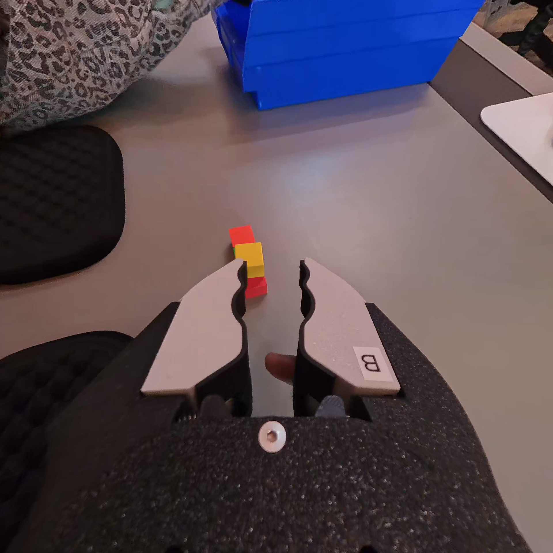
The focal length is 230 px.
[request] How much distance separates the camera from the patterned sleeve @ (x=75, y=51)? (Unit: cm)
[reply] 22.8
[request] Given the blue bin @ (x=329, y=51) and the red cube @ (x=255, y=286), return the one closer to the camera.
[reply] red cube
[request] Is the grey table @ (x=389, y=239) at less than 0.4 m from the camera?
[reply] Yes.
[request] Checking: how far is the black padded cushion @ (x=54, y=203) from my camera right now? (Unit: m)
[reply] 0.214
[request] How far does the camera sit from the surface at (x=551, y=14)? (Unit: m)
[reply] 1.093
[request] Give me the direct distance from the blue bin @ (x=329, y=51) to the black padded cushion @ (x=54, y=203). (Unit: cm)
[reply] 32.9
